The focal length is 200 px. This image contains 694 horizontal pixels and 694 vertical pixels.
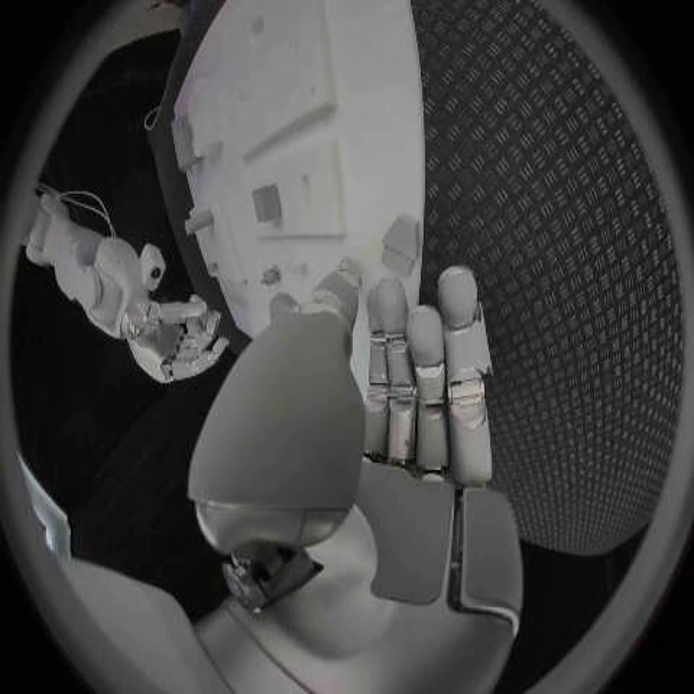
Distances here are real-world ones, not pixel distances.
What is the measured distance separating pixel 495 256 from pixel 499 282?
1.2 centimetres

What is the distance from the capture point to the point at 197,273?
1.353ft

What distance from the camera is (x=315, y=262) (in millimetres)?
151

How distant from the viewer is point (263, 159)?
12.1 centimetres

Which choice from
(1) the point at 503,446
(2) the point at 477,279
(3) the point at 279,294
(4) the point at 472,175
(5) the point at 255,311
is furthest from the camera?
(5) the point at 255,311

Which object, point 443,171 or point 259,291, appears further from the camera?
point 259,291

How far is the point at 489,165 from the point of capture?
0.062m

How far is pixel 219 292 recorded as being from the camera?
0.369 metres

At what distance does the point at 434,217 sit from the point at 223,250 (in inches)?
10.27

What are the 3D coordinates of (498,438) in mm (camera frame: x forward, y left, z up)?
(131, -128, -64)

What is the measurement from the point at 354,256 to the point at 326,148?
6.1 centimetres

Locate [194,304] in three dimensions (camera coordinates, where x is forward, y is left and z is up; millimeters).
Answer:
(217, 217, 48)

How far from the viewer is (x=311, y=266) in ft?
0.509

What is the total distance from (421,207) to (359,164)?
4.1cm

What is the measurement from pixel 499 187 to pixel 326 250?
117mm

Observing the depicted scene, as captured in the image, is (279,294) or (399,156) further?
(279,294)

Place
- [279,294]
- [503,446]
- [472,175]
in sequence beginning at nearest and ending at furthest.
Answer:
[472,175], [503,446], [279,294]

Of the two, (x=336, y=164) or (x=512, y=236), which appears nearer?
(x=512, y=236)

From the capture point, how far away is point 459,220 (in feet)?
0.277

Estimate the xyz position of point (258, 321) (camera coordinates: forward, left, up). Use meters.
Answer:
(0.271, 0.138, 0.030)

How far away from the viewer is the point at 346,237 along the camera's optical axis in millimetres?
124

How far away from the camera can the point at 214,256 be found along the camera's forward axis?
244 millimetres

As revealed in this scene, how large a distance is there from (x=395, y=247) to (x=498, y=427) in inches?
5.50
